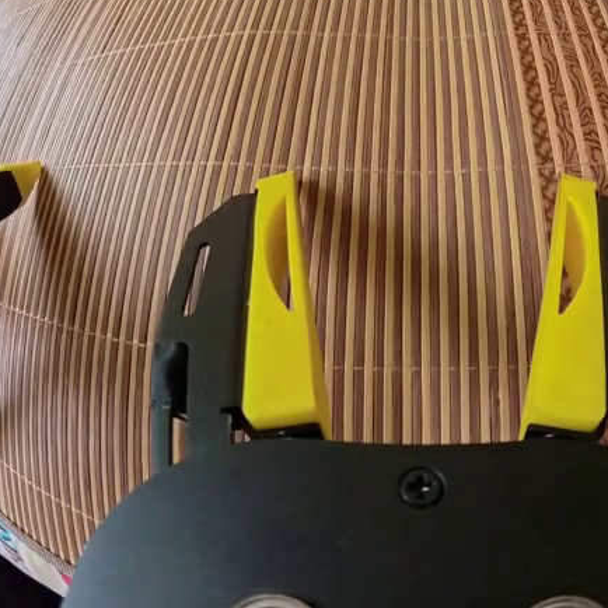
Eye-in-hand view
Please tell me whether the spot at pixel column 520, row 216 or the spot at pixel column 136, row 199 is farther from the camera.
Answer:
The spot at pixel column 136, row 199
depth from camera for the spot at pixel column 486, row 181
Answer in inches.
Answer:
4.6 inches
At what distance from the camera does the spot at pixel column 310, row 173 appear? Answer in inches.
Answer:
5.4 inches
